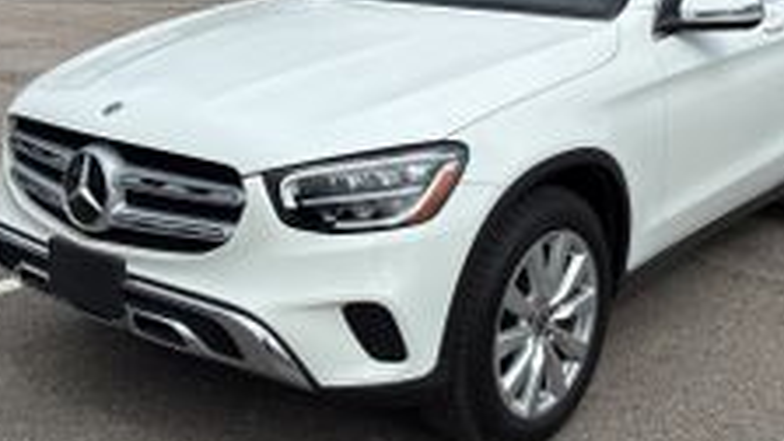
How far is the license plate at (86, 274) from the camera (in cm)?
273.6
